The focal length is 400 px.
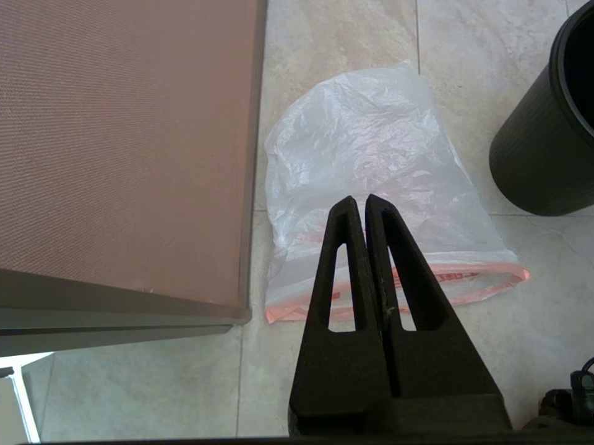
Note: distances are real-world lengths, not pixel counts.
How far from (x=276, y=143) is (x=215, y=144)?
136 mm

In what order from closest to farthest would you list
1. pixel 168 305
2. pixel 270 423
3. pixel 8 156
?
pixel 8 156
pixel 168 305
pixel 270 423

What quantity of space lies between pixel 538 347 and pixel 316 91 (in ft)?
1.793

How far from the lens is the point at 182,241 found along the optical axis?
0.415 metres

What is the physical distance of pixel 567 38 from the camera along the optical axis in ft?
1.474

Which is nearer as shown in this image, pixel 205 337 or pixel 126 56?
pixel 126 56

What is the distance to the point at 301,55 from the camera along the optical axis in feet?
2.540

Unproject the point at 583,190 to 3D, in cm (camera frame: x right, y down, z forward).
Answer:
(39.3, -4.4, 51.7)

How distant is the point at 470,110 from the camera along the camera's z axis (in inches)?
28.09

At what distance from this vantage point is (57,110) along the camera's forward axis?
0.768ft

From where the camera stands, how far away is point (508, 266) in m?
0.571

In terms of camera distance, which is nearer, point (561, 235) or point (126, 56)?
point (126, 56)

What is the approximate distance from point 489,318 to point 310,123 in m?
0.433

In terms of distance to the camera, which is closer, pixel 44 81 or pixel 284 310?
pixel 44 81

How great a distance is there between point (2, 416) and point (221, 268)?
0.430 metres

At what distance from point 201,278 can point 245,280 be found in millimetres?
198

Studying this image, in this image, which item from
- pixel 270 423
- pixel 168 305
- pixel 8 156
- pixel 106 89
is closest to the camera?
pixel 8 156

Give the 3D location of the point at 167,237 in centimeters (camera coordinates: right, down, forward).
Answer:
(-11.8, 1.4, 37.9)

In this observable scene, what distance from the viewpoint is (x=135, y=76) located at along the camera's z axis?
0.316 m

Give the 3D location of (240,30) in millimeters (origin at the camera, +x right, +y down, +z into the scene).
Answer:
(-86, -295, 625)

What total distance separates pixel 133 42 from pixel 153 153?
8.6cm

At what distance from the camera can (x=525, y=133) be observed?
53.4 cm

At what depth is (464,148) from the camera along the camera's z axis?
0.698 m
